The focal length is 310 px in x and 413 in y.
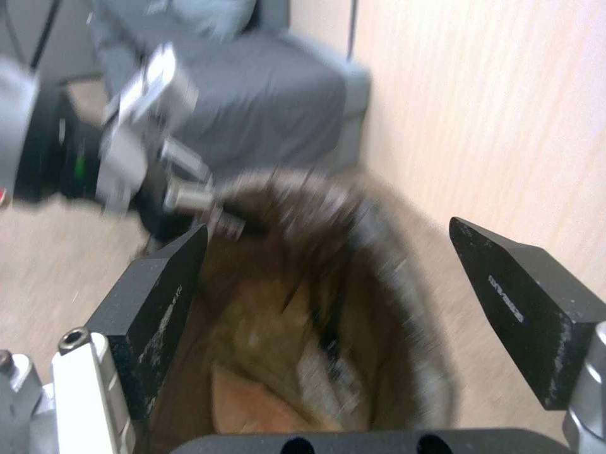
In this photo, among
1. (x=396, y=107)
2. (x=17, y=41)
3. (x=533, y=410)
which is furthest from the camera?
(x=17, y=41)

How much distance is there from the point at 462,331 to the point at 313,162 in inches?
22.81

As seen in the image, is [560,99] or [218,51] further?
[218,51]

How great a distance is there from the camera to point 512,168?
0.760 meters

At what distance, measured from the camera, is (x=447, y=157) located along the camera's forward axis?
904mm

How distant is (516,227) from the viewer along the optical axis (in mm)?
799

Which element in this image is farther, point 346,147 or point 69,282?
point 346,147

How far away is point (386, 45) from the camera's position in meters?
0.979

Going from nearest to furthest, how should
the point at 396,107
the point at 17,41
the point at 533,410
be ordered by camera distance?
the point at 533,410 → the point at 396,107 → the point at 17,41

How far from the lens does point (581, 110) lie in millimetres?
623

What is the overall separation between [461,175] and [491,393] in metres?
0.450

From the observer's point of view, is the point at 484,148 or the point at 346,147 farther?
the point at 346,147

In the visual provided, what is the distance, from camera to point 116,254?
0.828 metres

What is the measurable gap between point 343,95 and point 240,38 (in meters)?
0.481

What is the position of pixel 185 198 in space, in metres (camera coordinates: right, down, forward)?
(-0.100, -0.019, 0.254)

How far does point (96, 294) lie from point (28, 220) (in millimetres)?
409

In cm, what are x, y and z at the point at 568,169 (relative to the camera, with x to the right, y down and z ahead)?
(57.4, -9.8, 66.7)

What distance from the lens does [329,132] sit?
1.023 m

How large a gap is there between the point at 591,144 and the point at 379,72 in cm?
59.4

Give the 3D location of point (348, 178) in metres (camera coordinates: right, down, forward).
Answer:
(0.161, -0.144, 1.168)

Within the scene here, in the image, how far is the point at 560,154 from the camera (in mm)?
669

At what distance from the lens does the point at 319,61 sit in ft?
3.468

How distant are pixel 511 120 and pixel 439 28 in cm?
26.3
